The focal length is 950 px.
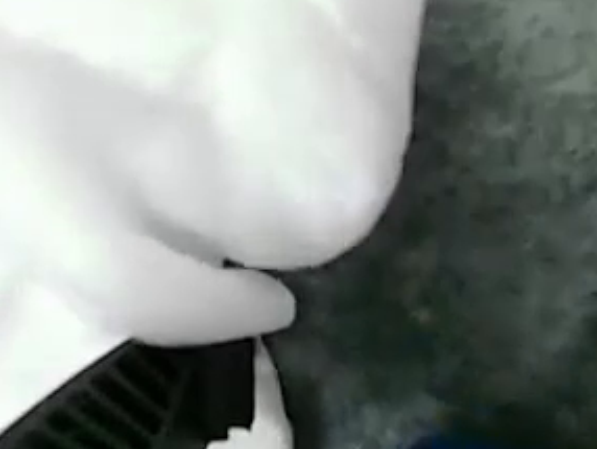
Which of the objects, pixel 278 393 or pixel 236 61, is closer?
pixel 236 61

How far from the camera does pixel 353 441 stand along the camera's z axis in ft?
0.436

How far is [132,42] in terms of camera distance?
0.096m

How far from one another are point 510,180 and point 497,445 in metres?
0.042

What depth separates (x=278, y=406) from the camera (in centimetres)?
12.8

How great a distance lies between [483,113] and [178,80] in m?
0.034

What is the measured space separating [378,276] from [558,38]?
36 mm

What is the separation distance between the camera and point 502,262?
0.383 feet

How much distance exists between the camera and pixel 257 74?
9.5cm

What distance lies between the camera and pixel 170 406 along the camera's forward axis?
10.6 centimetres

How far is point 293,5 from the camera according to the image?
0.091m

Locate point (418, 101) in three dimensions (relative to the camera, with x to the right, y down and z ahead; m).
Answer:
(0.013, -0.014, 0.105)

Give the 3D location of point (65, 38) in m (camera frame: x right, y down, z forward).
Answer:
(-0.024, -0.019, 0.096)

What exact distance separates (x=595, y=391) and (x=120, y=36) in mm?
78

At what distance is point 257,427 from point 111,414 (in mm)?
31

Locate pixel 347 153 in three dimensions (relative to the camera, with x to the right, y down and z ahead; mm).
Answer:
(5, -7, 97)

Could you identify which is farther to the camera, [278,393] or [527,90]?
[278,393]

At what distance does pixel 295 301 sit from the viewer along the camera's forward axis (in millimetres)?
121

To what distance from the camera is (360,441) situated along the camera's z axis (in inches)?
5.23

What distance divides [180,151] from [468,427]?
5.9 centimetres
